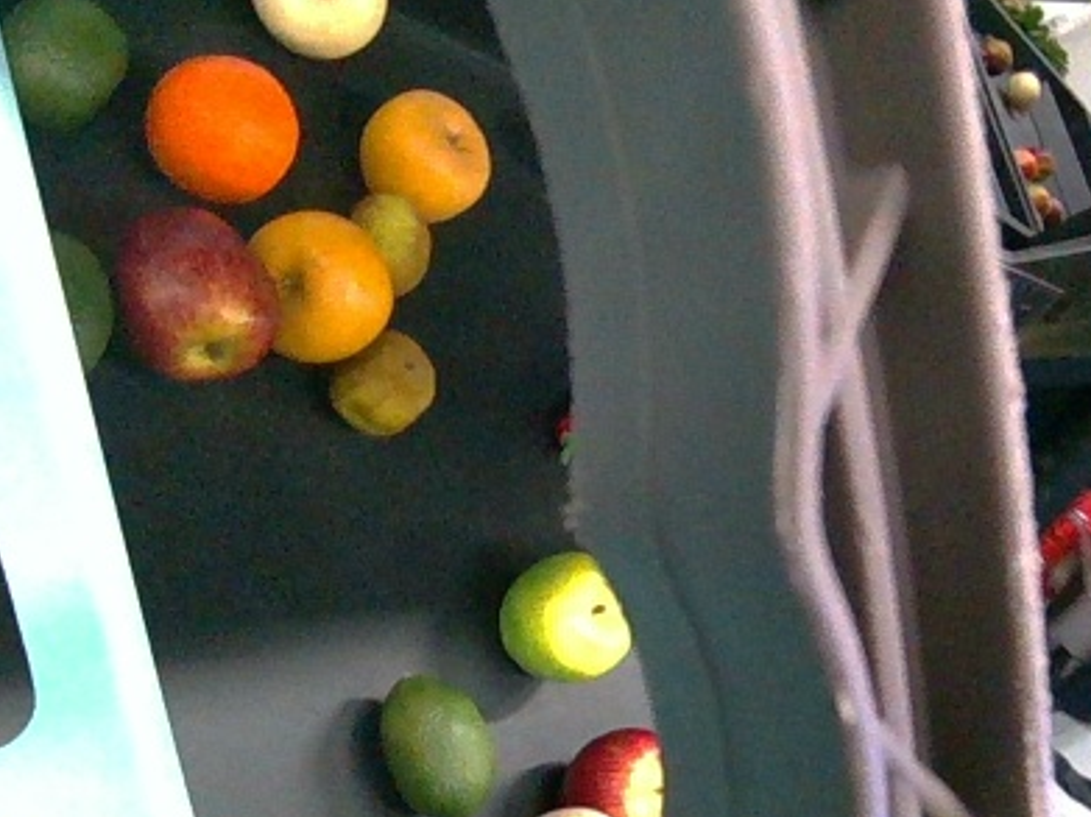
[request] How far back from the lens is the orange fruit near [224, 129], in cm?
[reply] approximately 58.0 cm
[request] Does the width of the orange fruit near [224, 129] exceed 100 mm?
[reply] no
